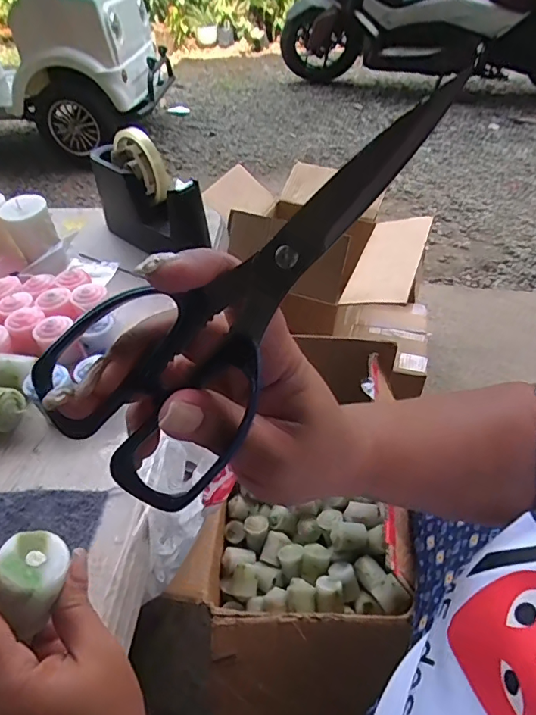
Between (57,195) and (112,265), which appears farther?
(57,195)

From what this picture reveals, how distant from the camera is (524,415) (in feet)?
1.007

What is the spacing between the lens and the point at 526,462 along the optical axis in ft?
0.948

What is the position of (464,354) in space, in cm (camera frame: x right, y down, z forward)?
(63.8, -0.9, 157.2)

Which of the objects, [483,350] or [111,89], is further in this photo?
[111,89]

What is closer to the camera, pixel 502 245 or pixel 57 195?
pixel 502 245

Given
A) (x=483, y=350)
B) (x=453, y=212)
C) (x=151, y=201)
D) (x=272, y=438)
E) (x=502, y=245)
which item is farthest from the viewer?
(x=453, y=212)

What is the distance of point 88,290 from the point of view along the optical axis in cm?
51.0

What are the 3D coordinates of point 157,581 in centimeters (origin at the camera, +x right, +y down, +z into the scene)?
(-13.2, 26.7, 57.8)

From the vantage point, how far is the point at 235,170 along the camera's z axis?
3.651 feet

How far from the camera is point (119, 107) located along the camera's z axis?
97.71 inches

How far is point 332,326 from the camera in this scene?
3.892ft

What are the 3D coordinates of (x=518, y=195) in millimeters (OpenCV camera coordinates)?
(1159, -747, 2237)

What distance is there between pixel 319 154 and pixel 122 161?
2337mm

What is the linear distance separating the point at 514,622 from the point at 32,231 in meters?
0.607

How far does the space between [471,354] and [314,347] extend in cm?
98.4

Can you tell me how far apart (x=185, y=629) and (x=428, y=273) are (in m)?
1.496

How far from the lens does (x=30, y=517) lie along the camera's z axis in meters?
0.370

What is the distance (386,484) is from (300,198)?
1.073 m

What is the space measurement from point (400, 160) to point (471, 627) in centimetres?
21.6

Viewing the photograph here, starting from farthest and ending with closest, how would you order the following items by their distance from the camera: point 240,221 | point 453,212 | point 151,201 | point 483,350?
1. point 453,212
2. point 483,350
3. point 240,221
4. point 151,201

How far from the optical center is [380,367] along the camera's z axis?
79.7 cm

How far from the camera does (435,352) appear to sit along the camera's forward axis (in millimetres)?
1568
